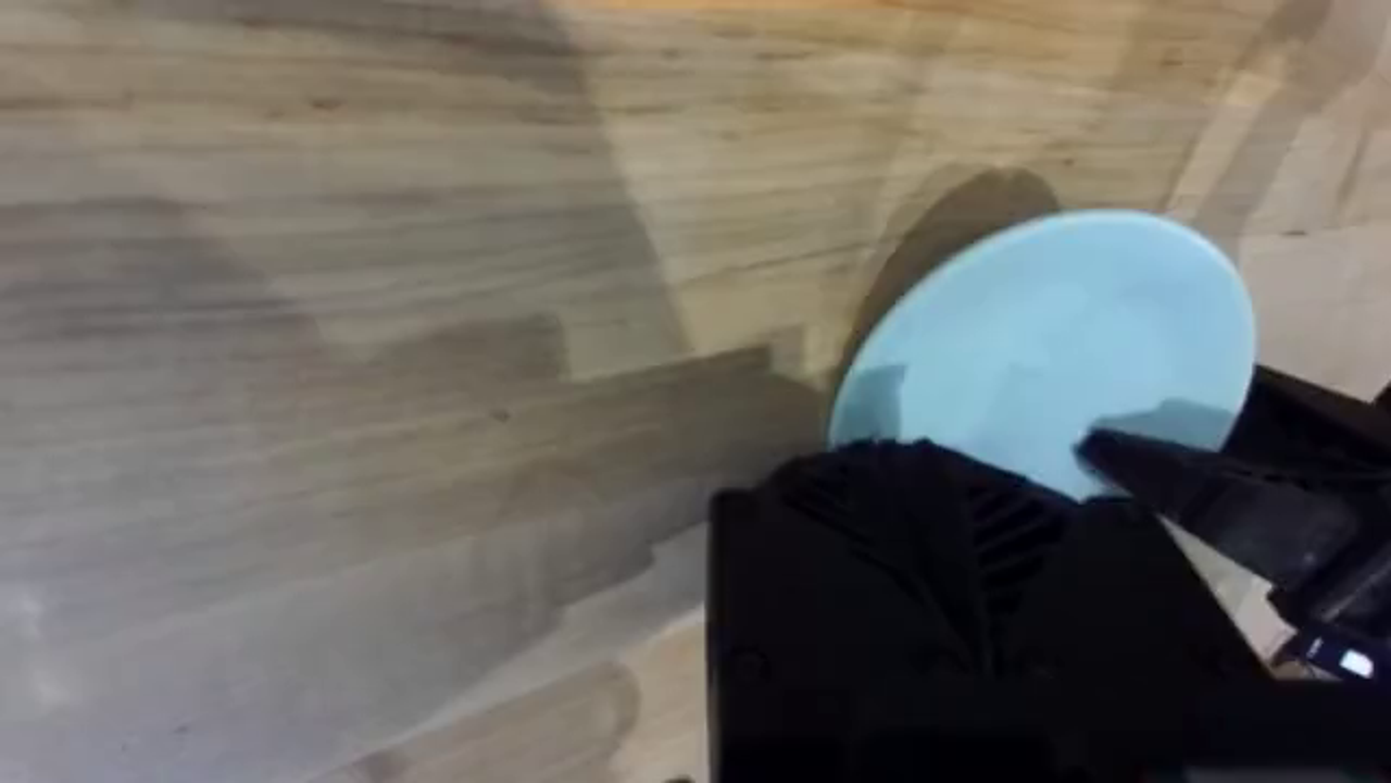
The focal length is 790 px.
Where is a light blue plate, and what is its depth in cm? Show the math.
Pixel: (1074, 329)
Edge pixels: (893, 308), (1245, 385)
Apparent size = √((1245 − 893)² + (385 − 308)²) = 360 px
Physical size ≈ 8.3 cm
Distance = focal length × physical size ÷ apparent size = 790 × 8.3 ÷ 360 = 18.2 cm
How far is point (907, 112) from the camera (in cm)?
17.3
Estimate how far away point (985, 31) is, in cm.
17.8
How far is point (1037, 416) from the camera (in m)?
0.18
